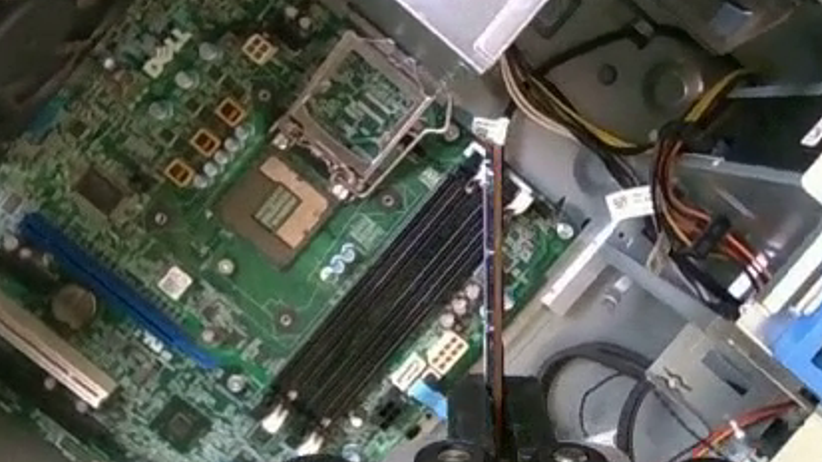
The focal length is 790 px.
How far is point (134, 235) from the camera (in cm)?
36.7
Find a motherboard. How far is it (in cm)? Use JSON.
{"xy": [209, 277], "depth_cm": 37.1}
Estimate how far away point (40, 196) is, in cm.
36.3
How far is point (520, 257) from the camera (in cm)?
37.7
